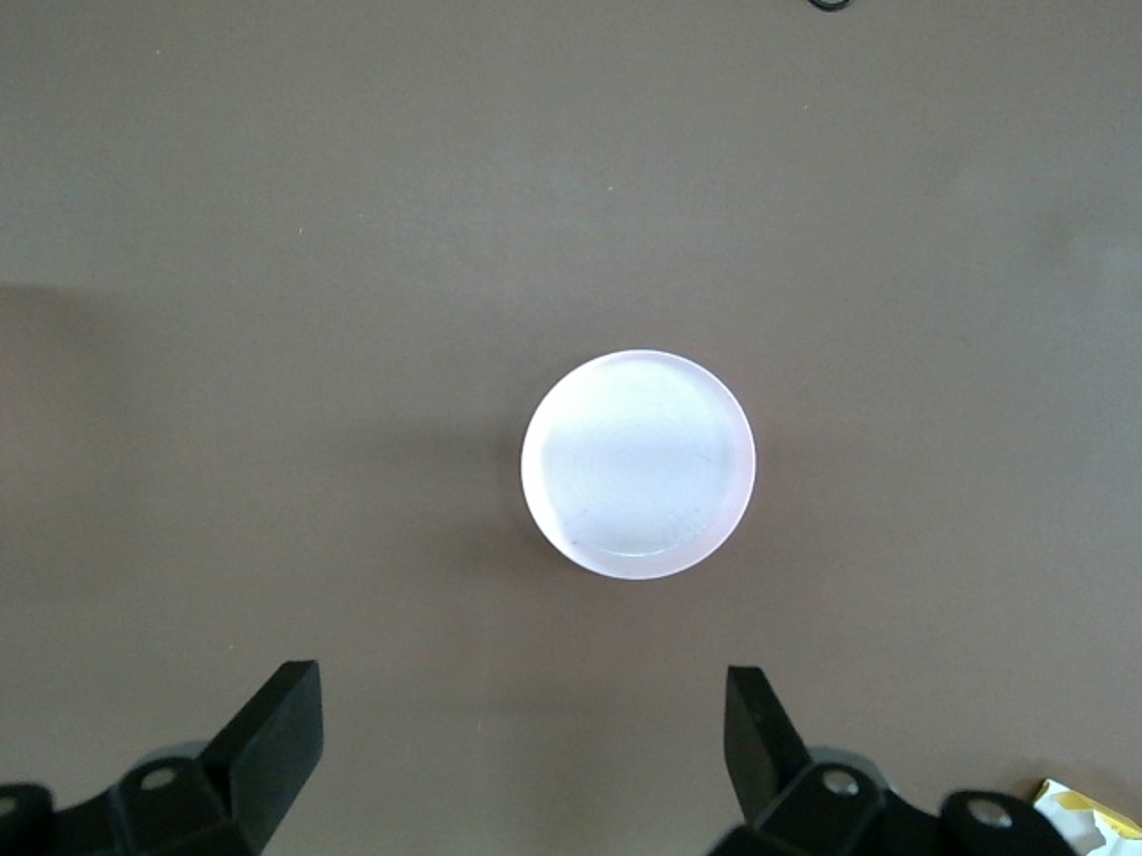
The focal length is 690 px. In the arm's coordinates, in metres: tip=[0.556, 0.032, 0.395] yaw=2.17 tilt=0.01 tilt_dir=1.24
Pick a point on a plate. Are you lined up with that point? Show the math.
Plate: pixel (639, 459)
Going straight down, the gripper lands at: (552, 441)
Offset right in the image ≈ 0.071 m
Offset up in the image ≈ -0.015 m
Image right, in the arm's axes = (cos(yaw), sin(yaw)) = (cos(2.17), sin(2.17)) = (-0.564, 0.826)
Image up, in the arm's axes = (-sin(yaw), cos(yaw)) = (-0.826, -0.564)
Move = offset right × image right + offset up × image up = 0.071 × (-0.564, 0.826) + (-0.015) × (-0.826, -0.564) = (-0.028, 0.067) m
Target = tip + move = (0.556, 0.032) + (-0.028, 0.067) = (0.528, 0.099) m
Length of the move = √((-0.028)² + 0.067²) = 0.073 m
Lined up (within 0.02 m)? 0.073 ≥ 0.02, so no
